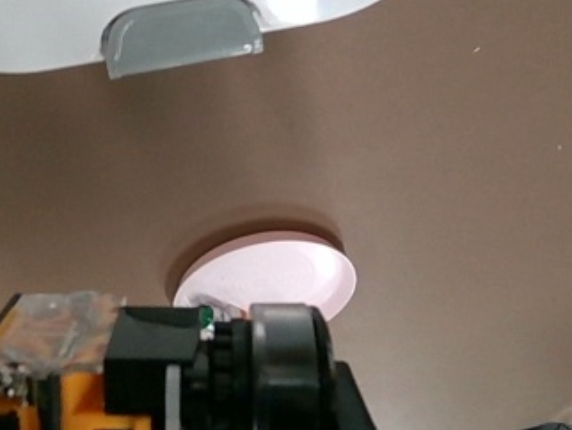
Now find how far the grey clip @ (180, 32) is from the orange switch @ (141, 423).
7.0 inches

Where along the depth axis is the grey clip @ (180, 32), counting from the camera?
10.4 inches

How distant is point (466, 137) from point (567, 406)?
28.6 inches

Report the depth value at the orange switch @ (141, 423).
5.0 inches

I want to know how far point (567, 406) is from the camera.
45.7 inches

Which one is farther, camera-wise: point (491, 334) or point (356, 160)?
Point (491, 334)

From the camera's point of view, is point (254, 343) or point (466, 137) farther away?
Point (466, 137)

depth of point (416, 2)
18.7 inches

